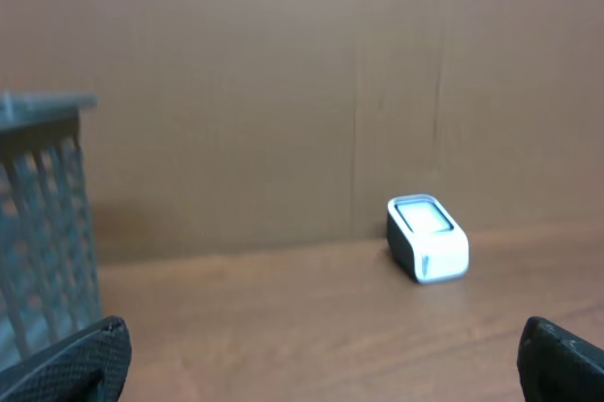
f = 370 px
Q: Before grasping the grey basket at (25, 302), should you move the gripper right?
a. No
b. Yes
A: a.
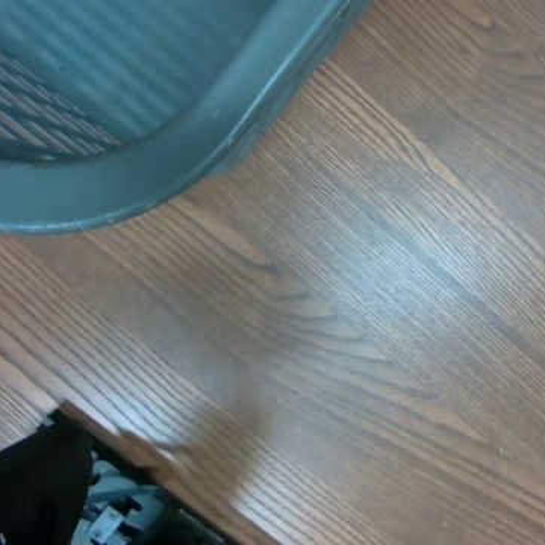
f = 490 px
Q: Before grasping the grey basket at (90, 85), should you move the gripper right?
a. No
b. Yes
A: a.
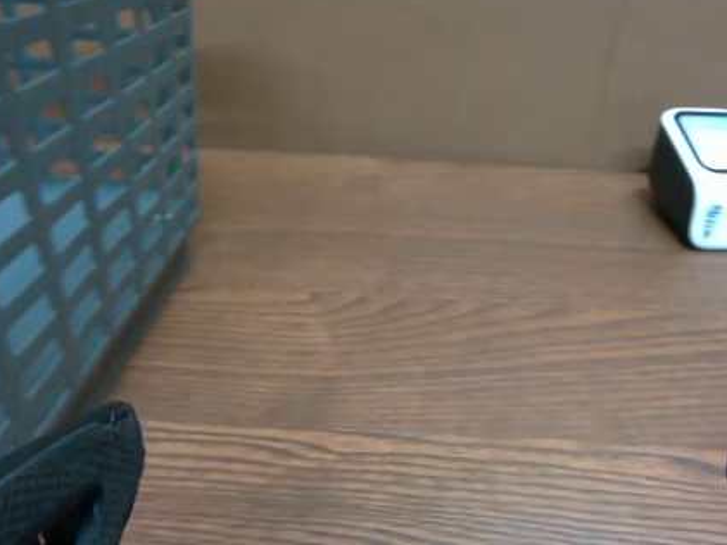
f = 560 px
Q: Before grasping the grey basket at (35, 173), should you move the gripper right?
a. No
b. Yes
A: a.
